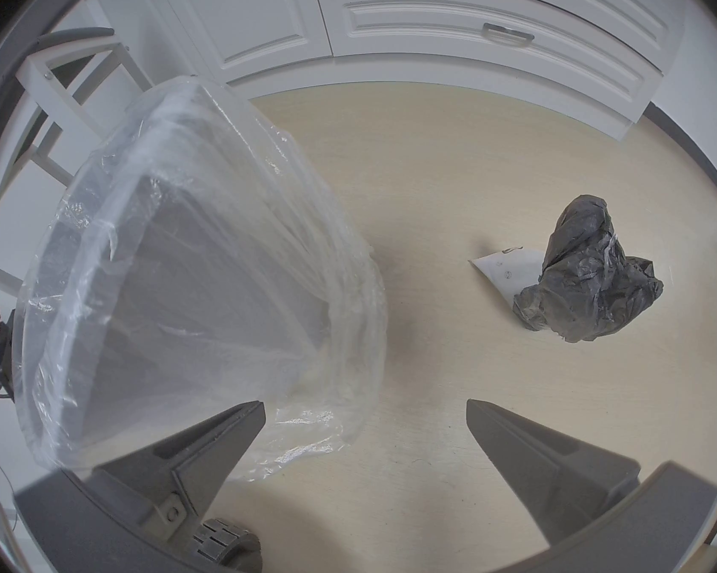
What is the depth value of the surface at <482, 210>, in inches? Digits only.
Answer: 11.1
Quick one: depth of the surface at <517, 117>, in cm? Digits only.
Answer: 34.4
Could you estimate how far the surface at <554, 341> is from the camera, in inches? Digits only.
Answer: 8.2
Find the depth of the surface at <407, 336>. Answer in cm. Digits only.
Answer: 24.5
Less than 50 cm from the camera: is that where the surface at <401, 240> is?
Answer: Yep.
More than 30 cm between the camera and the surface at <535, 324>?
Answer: Nope.
